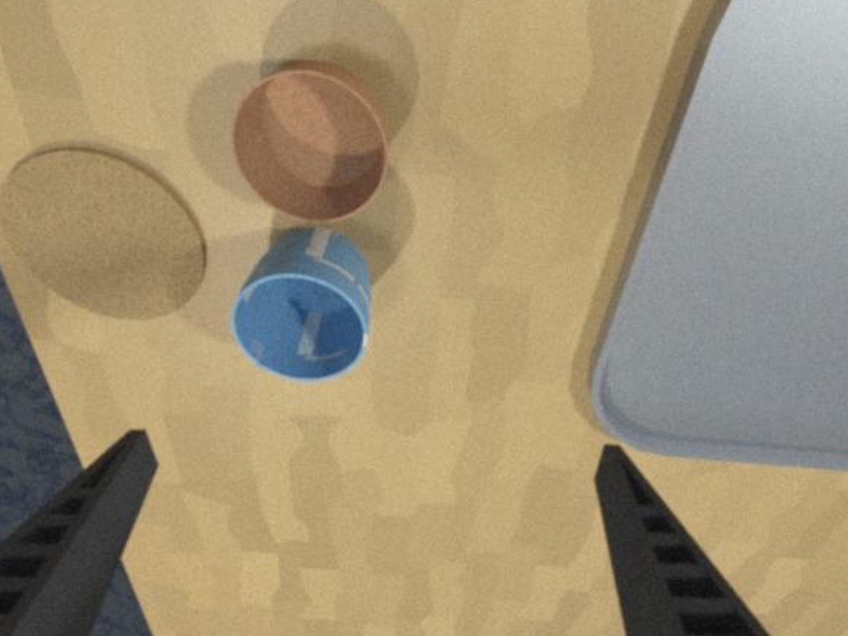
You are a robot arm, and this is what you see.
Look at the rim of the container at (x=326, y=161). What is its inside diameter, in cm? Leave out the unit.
5

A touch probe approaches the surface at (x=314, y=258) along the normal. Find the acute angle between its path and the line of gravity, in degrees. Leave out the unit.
87

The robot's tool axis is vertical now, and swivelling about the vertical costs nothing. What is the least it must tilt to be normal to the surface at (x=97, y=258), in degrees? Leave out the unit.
0

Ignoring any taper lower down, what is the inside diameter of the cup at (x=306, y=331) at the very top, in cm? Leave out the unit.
5

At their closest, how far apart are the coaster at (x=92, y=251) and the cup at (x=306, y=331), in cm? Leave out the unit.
3

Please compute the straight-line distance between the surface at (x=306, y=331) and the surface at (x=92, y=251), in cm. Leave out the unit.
10

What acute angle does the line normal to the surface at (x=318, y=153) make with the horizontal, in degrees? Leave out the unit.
90

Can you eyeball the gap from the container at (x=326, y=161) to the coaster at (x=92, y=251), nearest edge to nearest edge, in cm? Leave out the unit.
5

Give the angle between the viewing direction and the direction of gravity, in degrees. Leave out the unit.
37

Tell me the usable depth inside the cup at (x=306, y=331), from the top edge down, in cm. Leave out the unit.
4

